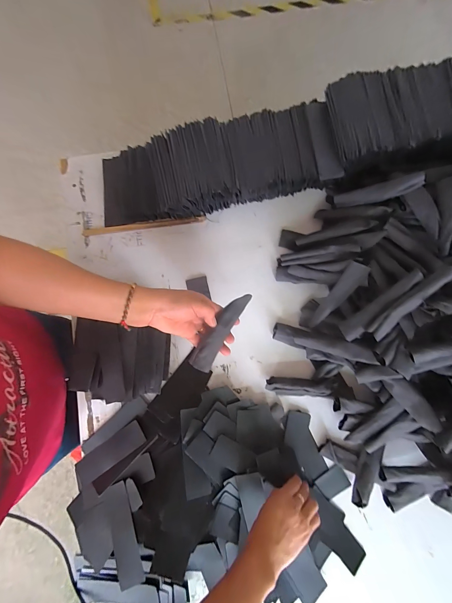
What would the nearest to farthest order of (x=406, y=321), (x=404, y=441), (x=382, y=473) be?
1. (x=406, y=321)
2. (x=382, y=473)
3. (x=404, y=441)

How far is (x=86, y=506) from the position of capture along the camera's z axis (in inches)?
19.98

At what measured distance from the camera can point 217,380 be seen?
0.554 meters

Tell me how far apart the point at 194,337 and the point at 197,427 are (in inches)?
7.35

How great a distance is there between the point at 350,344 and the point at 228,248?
317 millimetres

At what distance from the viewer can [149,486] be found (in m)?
0.495

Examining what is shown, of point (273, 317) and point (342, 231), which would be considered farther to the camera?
point (273, 317)

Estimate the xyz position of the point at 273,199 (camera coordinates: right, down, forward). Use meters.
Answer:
(0.107, -0.233, 0.619)

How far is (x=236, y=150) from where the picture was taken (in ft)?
1.793

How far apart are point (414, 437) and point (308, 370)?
8.50 inches

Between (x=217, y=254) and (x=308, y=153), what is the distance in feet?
0.918

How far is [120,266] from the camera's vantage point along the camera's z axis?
0.591 metres

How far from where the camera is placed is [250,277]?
59.0 centimetres

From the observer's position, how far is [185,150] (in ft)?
1.802

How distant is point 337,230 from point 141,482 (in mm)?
598

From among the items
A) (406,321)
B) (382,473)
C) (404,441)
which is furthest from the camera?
(404,441)

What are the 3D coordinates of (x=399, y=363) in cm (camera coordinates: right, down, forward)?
(27.7, 9.9, 43.3)

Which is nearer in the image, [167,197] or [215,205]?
[167,197]

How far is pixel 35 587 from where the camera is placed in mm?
1106

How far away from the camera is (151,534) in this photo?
0.456 metres

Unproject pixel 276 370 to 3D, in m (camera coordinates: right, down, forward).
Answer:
(0.103, 0.142, 0.557)

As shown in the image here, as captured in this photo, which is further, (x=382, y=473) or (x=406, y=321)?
(x=382, y=473)

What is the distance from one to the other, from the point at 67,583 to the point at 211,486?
1.228m
